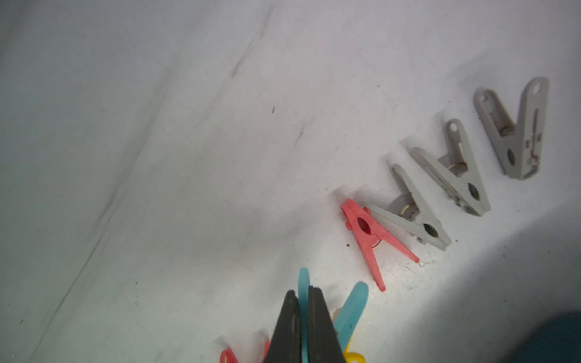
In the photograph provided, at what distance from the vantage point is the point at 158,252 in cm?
12.3

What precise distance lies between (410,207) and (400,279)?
0.044 meters

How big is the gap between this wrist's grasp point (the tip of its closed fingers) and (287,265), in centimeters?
3.2

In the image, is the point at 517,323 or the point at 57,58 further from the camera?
the point at 517,323

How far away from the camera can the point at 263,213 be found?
0.124m

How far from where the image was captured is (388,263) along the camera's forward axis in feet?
0.423

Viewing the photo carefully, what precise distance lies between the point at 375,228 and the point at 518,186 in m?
0.097

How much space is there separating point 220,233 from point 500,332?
7.66 inches

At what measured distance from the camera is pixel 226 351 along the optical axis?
0.128 meters

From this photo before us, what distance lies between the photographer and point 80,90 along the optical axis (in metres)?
0.115

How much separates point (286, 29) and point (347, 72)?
0.042 m

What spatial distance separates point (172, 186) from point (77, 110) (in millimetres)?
65

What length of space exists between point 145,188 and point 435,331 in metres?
0.202

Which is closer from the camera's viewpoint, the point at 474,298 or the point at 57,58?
the point at 57,58

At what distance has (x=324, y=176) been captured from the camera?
0.123 m

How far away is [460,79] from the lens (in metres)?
0.121

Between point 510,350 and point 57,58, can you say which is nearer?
point 57,58

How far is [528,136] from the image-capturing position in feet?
0.385

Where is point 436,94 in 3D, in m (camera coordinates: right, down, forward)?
(0.081, -0.049, 0.122)

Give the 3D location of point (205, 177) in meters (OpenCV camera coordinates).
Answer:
(-0.056, -0.002, 0.121)

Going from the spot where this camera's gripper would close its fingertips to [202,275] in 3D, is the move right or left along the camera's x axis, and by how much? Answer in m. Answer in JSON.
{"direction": "left", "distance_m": 0.060}

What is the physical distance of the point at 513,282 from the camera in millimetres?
134

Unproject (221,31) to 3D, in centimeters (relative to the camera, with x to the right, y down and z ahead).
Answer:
(-4.4, -8.0, 11.5)

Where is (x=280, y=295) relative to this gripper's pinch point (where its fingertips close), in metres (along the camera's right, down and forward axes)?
(-0.012, 0.017, 0.032)

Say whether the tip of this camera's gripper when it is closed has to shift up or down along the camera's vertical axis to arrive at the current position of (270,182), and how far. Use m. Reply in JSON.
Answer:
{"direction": "up", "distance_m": 0.050}
